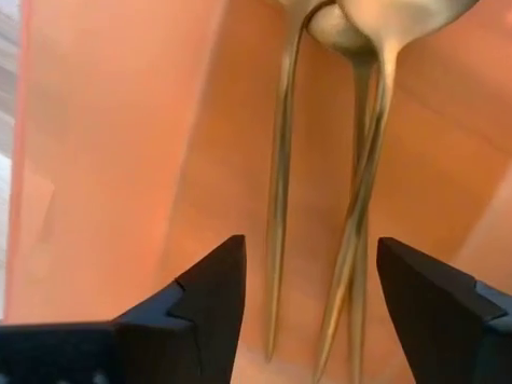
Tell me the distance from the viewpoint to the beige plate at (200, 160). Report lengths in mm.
I can't answer that: there isn't a beige plate in the photo.
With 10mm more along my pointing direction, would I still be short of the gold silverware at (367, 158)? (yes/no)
yes
